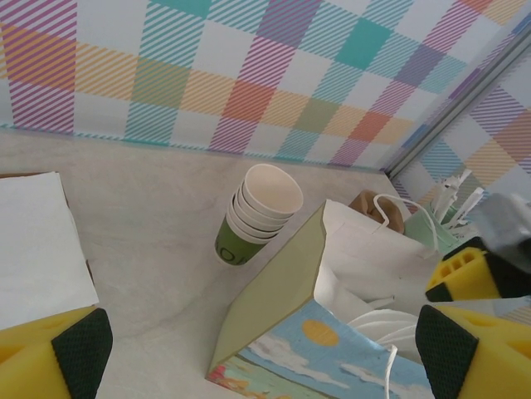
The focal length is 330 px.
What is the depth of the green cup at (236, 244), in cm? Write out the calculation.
True size ≈ 6.5 cm
Edges: (218, 234), (255, 255)
Apparent size = √((255 - 218)² + (255 - 234)²) = 43 px
Distance = focal length × true size / apparent size = 330 × 6.5 / 43 = 49.9 cm
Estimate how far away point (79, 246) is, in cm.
39.7
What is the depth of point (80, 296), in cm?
36.1
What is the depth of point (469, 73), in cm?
78.6
